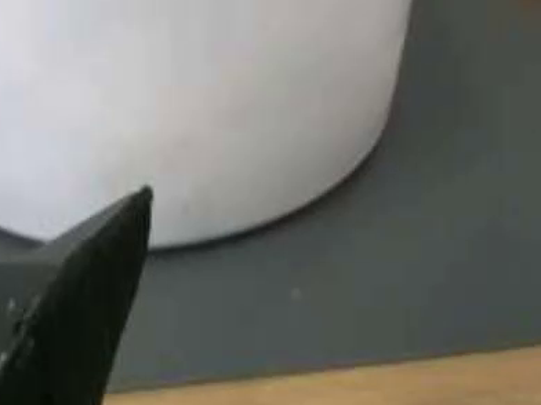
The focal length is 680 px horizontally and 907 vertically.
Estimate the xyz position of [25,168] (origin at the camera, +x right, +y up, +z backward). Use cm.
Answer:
(-6.9, 0.7, -20.2)

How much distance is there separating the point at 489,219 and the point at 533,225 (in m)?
0.015

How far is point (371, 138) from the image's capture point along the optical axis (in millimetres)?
246

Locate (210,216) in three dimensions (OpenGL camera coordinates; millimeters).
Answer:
(-18, -4, -211)

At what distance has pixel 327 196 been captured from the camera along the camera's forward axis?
0.787ft

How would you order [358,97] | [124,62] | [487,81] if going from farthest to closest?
[487,81] > [358,97] > [124,62]

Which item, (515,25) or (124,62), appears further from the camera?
(515,25)

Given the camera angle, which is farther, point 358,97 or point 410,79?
point 410,79

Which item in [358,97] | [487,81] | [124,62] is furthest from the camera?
[487,81]

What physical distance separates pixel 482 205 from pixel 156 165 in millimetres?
114

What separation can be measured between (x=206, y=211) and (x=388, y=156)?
8.3 cm

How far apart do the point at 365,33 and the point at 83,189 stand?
0.091 meters

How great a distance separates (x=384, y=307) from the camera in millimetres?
198

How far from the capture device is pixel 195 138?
0.195 m

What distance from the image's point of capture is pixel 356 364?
184mm

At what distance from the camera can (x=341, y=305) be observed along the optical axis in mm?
200

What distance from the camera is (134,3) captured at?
0.170 metres

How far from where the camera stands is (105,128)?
0.621 feet

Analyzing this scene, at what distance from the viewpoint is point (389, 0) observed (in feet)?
0.702

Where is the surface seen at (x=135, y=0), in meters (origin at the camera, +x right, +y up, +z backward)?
(-0.032, 0.037, -0.170)

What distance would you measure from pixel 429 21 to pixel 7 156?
22.9cm

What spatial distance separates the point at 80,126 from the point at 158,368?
5.4 centimetres
